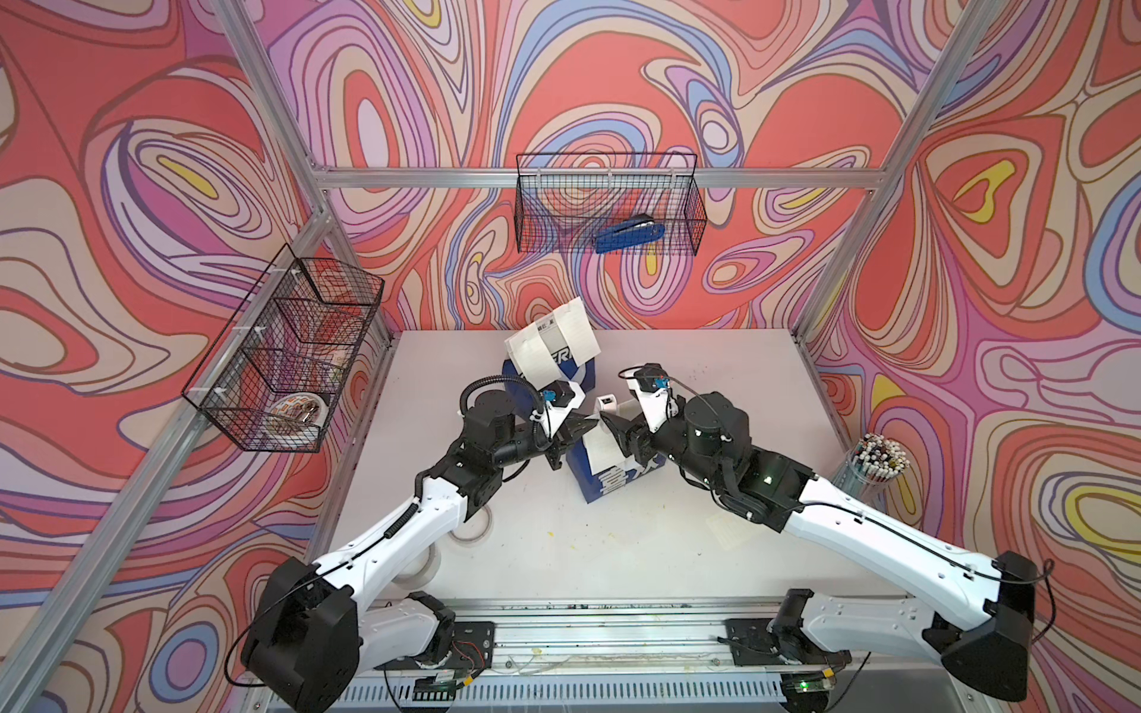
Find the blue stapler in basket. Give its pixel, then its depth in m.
(632, 236), 0.924 m
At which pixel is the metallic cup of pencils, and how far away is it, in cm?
(878, 458), 77.4 cm
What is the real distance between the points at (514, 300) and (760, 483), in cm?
83.9
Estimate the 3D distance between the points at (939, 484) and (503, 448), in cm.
78.6
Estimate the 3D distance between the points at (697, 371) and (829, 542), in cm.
70.2
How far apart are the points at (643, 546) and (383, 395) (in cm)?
72.9
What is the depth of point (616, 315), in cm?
122.8
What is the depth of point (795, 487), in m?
0.498
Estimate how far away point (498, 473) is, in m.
0.613
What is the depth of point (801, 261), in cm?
109.4
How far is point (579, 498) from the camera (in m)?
0.910
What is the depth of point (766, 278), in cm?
113.6
